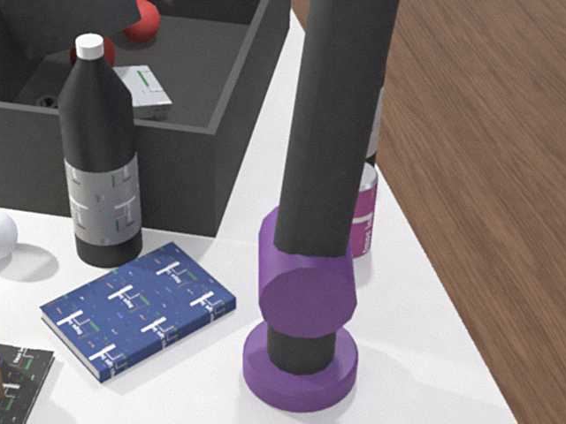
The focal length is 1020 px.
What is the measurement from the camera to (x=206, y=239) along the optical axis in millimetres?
1372

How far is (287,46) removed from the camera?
1.785m

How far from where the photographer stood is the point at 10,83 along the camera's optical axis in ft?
5.222

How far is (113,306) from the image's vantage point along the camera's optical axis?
123.9cm

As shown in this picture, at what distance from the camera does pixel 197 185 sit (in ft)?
4.343

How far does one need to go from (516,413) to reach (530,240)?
1.859 feet

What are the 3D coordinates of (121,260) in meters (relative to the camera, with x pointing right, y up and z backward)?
(-0.209, -0.063, -1.318)

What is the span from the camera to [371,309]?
4.190 feet

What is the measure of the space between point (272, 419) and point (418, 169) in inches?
65.88

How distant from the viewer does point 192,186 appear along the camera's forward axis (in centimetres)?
132.6

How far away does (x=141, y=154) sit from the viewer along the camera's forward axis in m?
1.307

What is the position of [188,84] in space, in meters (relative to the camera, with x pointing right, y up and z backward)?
(-0.155, 0.210, -1.671)

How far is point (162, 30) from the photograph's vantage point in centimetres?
180.9

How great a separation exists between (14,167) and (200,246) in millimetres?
270

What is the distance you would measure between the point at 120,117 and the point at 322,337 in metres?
0.350

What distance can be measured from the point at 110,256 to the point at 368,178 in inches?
13.62

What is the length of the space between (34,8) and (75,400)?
0.601 meters

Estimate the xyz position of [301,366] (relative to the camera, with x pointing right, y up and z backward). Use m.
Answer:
(0.020, -0.172, -1.132)
